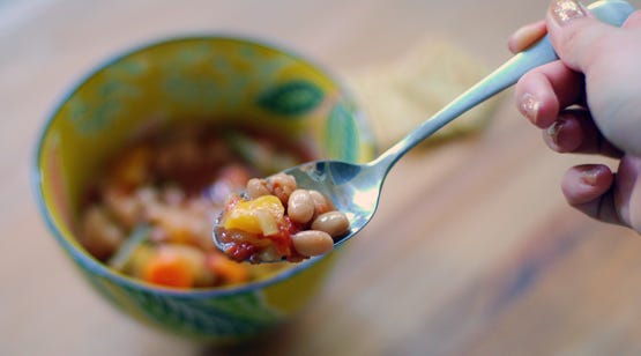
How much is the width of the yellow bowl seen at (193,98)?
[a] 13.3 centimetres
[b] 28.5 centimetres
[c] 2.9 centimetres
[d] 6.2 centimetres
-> a
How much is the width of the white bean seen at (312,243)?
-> 0.9 centimetres
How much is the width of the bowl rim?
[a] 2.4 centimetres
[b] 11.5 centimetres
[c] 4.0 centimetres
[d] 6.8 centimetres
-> b
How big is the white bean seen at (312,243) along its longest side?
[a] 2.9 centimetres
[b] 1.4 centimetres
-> b
